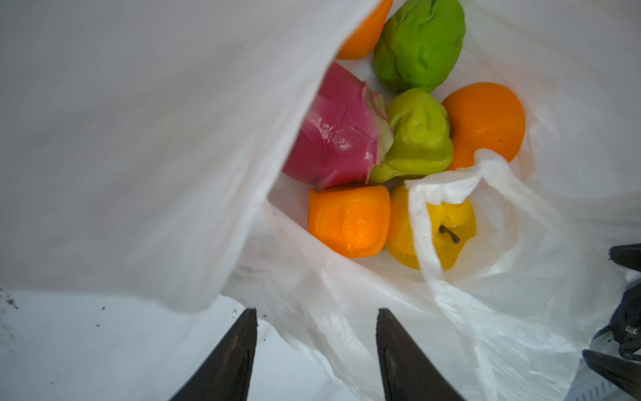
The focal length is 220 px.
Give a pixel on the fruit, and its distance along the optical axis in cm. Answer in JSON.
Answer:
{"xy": [348, 221], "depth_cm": 16.2}

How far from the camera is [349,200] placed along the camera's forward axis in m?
0.161

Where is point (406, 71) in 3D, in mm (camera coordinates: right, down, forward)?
(74, -96, 186)

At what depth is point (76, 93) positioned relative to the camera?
18.4 cm

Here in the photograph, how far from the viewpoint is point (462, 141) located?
184 millimetres

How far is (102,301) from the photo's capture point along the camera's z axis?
19.5cm

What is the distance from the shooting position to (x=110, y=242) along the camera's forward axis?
194 mm

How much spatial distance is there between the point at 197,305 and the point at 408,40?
275 mm

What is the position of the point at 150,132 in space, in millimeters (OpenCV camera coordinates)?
(-144, -50, 194)

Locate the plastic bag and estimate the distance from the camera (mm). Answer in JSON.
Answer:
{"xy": [139, 139], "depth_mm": 193}

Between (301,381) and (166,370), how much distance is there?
12.8 cm

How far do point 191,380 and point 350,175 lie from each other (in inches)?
5.04

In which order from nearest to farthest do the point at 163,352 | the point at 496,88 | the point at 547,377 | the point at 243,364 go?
the point at 243,364
the point at 547,377
the point at 496,88
the point at 163,352

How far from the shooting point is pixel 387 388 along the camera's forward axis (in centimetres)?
8.3

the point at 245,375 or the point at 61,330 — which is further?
the point at 61,330

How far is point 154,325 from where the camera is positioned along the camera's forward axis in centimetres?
20.3

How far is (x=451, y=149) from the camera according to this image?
0.585ft

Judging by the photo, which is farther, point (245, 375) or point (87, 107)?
point (87, 107)

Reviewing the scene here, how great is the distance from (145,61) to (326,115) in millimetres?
172
